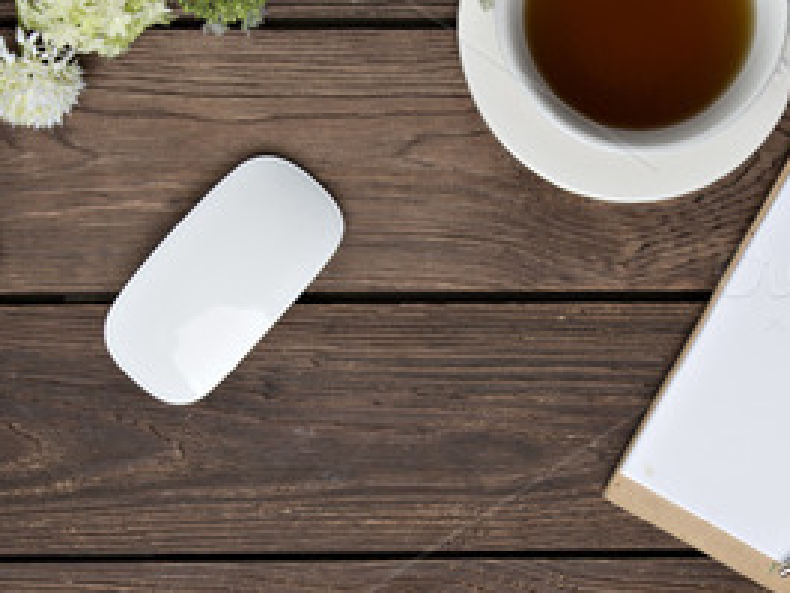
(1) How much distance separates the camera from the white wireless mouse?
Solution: 64.5cm, roughly.
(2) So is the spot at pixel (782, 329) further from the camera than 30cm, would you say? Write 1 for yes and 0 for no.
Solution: 1
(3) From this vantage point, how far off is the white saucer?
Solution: The white saucer sits about 64.6cm away.
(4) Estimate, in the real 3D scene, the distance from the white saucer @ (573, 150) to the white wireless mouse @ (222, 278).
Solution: The distance is about 15.3cm.
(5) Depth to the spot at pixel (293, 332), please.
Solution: Around 67.1cm.
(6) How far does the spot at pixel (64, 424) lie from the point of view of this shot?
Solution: It's 67.4cm away.
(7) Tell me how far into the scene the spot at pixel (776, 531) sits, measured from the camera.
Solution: Close to 66.9cm.
